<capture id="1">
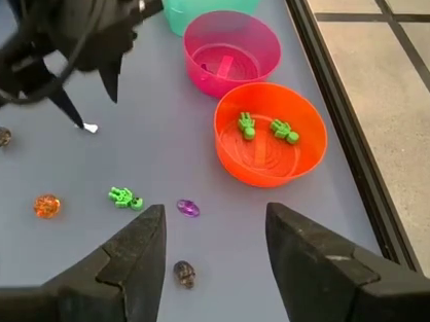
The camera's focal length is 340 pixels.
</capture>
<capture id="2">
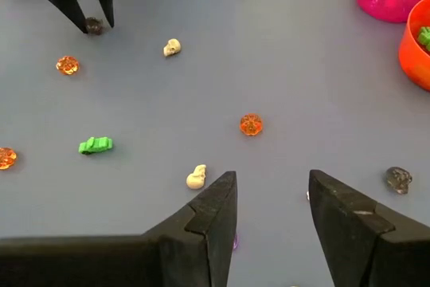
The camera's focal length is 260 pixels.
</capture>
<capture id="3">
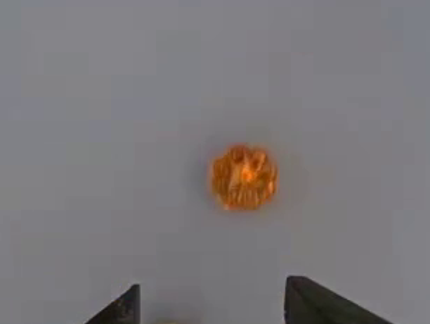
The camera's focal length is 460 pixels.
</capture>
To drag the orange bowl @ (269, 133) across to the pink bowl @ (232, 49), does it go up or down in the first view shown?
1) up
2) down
1
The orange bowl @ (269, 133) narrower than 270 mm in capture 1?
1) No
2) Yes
2
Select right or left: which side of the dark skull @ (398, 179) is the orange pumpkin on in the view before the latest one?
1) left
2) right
1
